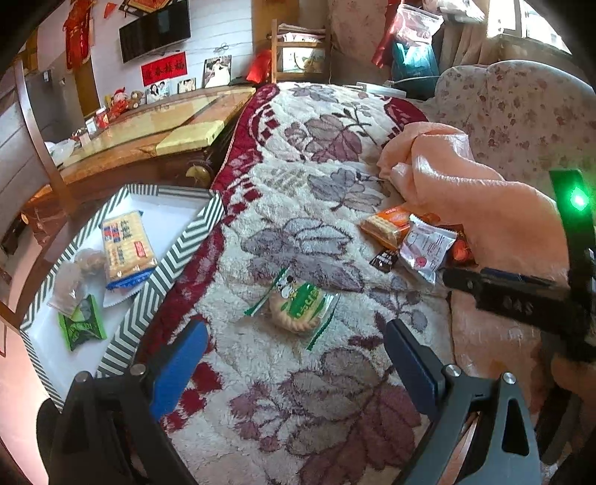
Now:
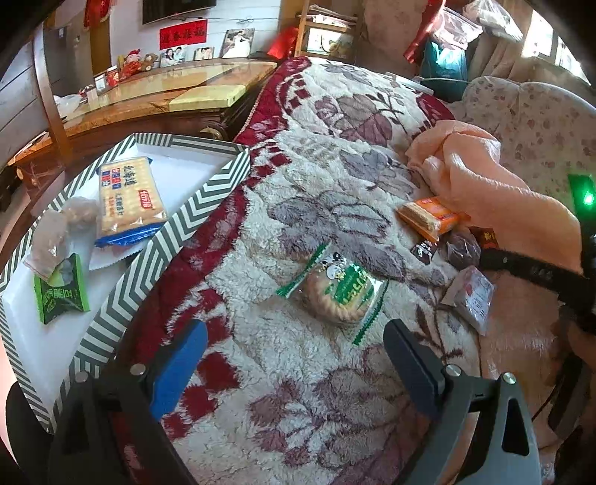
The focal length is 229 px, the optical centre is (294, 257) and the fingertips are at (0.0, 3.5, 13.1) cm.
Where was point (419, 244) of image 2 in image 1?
[380, 254]
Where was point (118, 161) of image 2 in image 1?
[115, 216]
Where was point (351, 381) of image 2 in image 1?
[311, 381]
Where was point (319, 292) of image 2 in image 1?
[276, 310]
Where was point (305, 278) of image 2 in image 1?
[267, 299]
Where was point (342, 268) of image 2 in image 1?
[294, 288]
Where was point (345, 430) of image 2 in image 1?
[308, 422]
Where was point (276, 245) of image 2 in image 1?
[245, 274]
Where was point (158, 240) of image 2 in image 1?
[152, 281]
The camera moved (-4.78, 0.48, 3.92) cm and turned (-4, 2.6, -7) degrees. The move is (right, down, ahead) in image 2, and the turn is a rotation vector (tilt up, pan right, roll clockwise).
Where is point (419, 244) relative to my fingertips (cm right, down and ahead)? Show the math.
Match in image 1: (380, 254)
Lens distortion: too large to triangulate
Depth by eye ≈ 23.1 cm
Right of the camera ≈ 14.1 cm
Down from the camera ≈ -1.5 cm
From the fingertips = (right, down, depth) − fingertips = (14.1, -1.5, 23.1) − (0.0, 3.5, 13.1) = (14.1, -5.0, 10.0) cm
Would the fingertips close on that exact spot? no
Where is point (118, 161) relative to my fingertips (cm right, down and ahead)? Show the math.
Match in image 1: (115, 216)
Lens distortion: too large to triangulate
Depth by eye ≈ 17.2 cm
Right of the camera ≈ -18.6 cm
Down from the camera ≈ -10.1 cm
From the fingertips = (right, down, depth) − fingertips = (-18.6, -10.1, 17.2) − (0.0, 3.5, 13.1) = (-18.6, -13.6, 4.1) cm
Would the fingertips close on that exact spot? no
